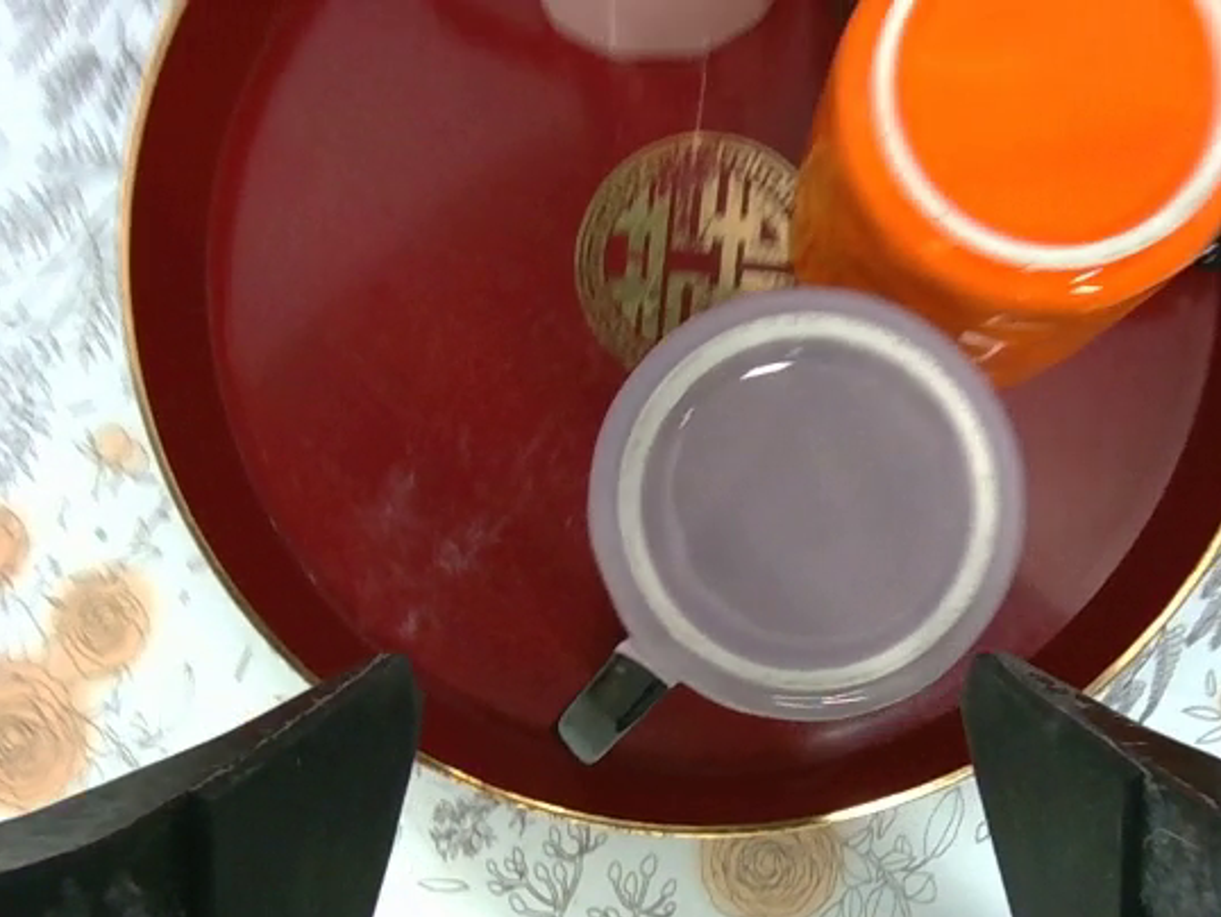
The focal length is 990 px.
Input: If a detector's box slid from the orange cup onto the mug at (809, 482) by mistake, did it slide right or left?
Output: left
Input: If the orange cup were pushed straight away from the mug, which way would it move from the camera's view, left or right?
Output: right
Input: If you swept your eyes up from the bottom edge of the picture, which of the orange cup or the mug would you come to first?
Output: the mug
Input: Rotating the picture 90 degrees counterclockwise, which would sit farther left, the mug or the orange cup?
Output: the orange cup
Input: If only the right half of the picture were kept, would the part of the dark red tray at (407, 169) be cropped out?
Output: yes
